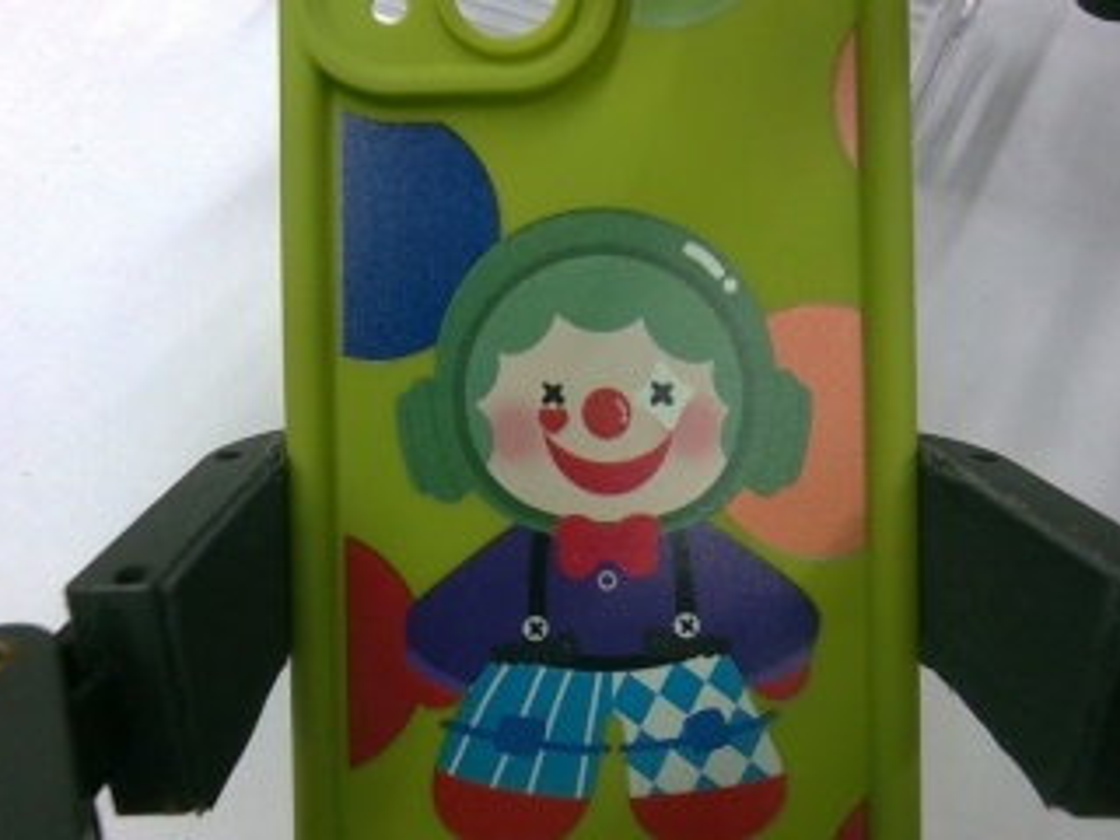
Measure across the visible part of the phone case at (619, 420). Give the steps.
Real size ~ 6.8 cm
Endpoints: (288, 420), (911, 420)
Size in pixels = 911 - 288 = 623 px
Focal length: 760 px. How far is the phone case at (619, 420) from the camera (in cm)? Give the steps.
Depth = focal length * real size / size in pixels = 760 * 6.8 / 623 = 8.3 cm
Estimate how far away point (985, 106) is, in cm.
24.5
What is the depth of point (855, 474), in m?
0.083
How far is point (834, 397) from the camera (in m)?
0.083
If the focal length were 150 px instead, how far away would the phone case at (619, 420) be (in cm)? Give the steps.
Depth = focal length * real size / size in pixels = 150 * 6.8 / 623 = 1.6 cm
